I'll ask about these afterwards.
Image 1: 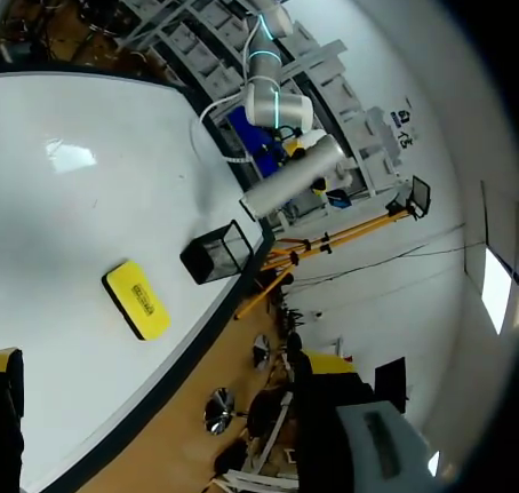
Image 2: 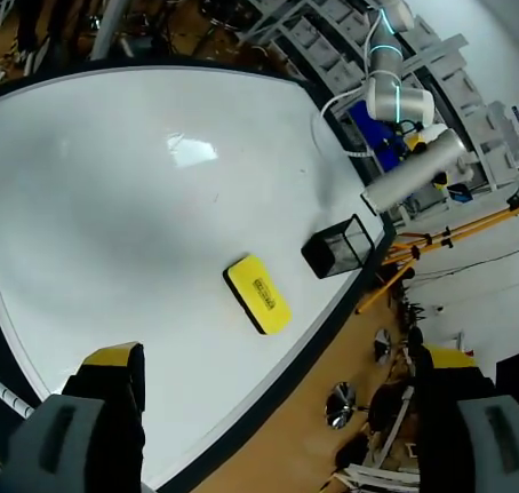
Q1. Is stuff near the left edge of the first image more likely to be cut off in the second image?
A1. no

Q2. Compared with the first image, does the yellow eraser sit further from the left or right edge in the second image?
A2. left

